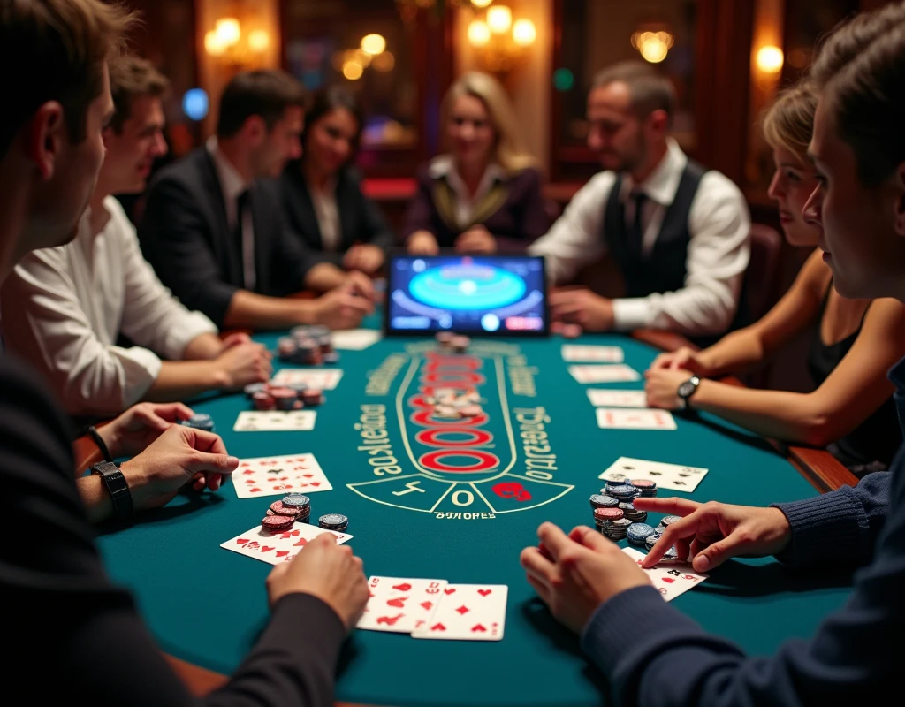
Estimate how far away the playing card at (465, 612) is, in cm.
126.4
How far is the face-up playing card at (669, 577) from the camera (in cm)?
138.5
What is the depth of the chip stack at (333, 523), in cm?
153.5
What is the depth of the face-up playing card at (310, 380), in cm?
260.7
